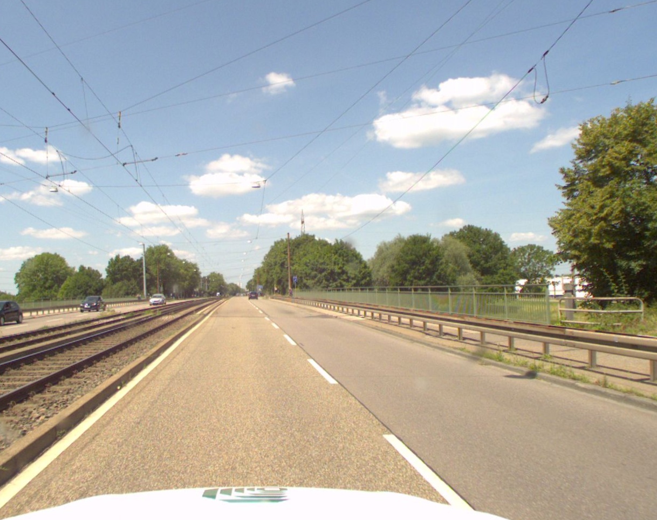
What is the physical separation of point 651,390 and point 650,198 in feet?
36.1

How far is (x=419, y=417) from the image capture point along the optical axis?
20.9ft

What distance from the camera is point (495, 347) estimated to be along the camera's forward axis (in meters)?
13.3

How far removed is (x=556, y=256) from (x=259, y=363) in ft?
54.2

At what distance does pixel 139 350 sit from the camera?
11.5m

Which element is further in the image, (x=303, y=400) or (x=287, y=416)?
(x=303, y=400)

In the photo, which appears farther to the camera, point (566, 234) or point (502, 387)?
point (566, 234)

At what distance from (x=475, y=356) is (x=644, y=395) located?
14.8 feet

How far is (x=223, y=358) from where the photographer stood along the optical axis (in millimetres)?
11515

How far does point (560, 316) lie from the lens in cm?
1667

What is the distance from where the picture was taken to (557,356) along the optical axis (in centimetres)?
1149

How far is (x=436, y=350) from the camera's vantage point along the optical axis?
13916 mm

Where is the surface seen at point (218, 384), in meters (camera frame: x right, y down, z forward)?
(-1.87, 2.01, 8.29)

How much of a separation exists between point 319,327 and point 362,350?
768cm

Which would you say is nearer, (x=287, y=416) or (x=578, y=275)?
(x=287, y=416)

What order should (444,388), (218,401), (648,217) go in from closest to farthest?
(218,401)
(444,388)
(648,217)

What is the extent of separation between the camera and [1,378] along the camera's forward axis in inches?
329

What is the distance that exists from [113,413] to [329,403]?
2.81 meters

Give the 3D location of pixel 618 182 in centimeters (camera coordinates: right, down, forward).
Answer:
(907, -239, 1908)

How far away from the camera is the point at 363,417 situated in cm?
632

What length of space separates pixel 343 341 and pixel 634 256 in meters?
10.7

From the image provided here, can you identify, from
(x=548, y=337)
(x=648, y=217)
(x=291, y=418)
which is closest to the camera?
(x=291, y=418)

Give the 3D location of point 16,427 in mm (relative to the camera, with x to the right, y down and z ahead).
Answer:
(-3277, 1727, 4907)
